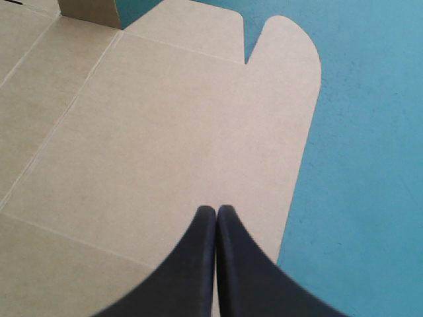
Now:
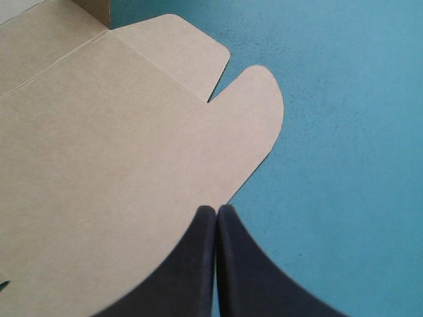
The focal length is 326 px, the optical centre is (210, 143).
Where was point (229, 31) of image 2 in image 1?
[255, 17]
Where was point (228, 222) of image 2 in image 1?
on the gripper
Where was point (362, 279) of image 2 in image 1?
[407, 267]
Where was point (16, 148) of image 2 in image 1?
[56, 147]
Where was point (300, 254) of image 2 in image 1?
[340, 243]
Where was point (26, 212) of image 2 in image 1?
[69, 208]
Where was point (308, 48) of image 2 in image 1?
[341, 28]
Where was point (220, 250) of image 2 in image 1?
on the gripper
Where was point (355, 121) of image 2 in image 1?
[395, 102]
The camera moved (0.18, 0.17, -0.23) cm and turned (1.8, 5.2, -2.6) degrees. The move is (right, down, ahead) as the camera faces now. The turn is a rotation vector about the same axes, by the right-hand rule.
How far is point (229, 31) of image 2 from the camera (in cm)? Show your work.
Match in image 1: (255, 17)
Lens distortion: small
With the camera's turn undone = (255, 17) rotated by (-1.8, -5.2, 2.6) degrees = (230, 31)
Parallax in x = 230 - 229 = 1 px, too small to triangulate
Estimated depth ≈ 49.9 cm
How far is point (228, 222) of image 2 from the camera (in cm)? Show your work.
Match in image 1: it moves with the camera, so can't triangulate
Estimated depth ≈ 10.3 cm
